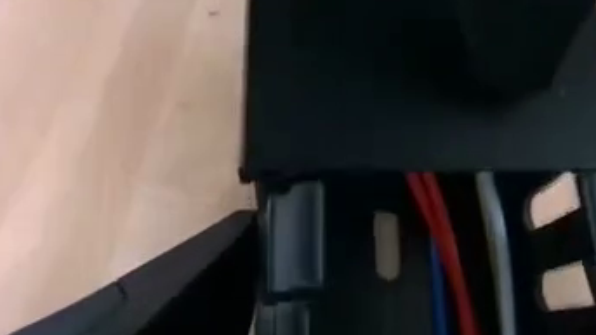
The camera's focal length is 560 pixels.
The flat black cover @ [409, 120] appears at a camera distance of 0.08 meters.
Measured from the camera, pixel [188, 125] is 0.13 meters away.
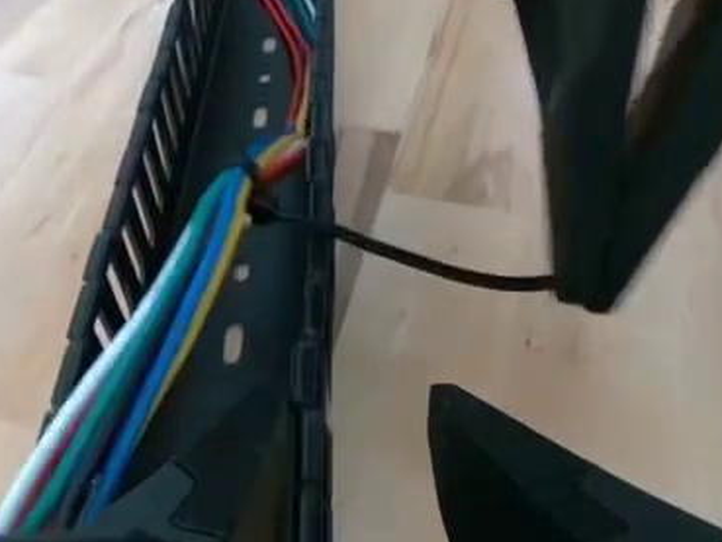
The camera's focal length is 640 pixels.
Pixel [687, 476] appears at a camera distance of 0.15 meters.
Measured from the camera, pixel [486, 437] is 0.08 meters away.
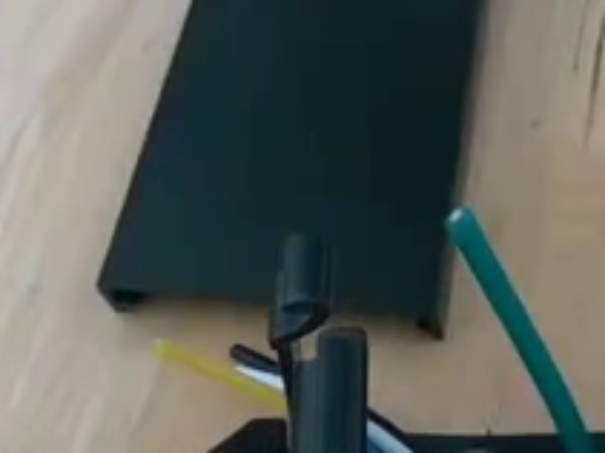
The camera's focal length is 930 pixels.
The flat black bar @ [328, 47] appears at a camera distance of 0.16 meters.
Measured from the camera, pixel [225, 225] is 0.14 meters away.
